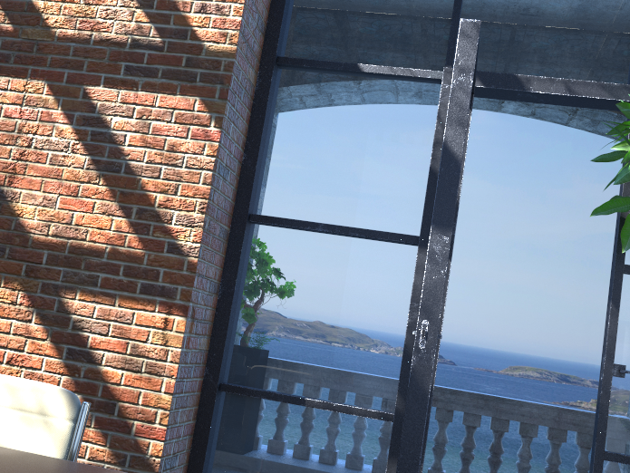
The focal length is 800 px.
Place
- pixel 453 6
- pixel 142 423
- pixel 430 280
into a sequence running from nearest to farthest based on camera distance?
pixel 430 280 → pixel 142 423 → pixel 453 6

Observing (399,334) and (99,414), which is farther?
(399,334)

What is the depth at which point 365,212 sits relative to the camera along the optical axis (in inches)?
154

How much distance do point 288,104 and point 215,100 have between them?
1.80 ft

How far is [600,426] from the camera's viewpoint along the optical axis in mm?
3550

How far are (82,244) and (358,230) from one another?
1286 mm

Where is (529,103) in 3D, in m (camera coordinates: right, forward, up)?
(1.95, 7.30, 1.21)

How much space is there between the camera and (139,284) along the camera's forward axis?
139 inches

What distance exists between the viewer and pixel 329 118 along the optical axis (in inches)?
158

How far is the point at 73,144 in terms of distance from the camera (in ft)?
12.1

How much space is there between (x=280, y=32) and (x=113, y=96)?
0.92 metres

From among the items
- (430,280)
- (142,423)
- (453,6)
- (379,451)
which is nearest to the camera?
(430,280)

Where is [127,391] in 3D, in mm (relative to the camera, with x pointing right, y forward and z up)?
(-810, 3469, -671)

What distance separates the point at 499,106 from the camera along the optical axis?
7558 millimetres

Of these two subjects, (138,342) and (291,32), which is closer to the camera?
(138,342)

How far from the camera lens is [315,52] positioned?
13.4 ft

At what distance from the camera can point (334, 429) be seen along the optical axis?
12.4 ft

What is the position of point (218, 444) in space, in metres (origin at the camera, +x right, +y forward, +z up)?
(-0.46, 3.85, -0.99)

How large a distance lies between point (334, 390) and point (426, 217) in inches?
36.2

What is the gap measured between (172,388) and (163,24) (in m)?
1.67

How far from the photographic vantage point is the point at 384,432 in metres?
3.73

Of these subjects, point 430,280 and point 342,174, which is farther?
point 342,174

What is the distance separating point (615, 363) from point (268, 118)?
2.01 metres
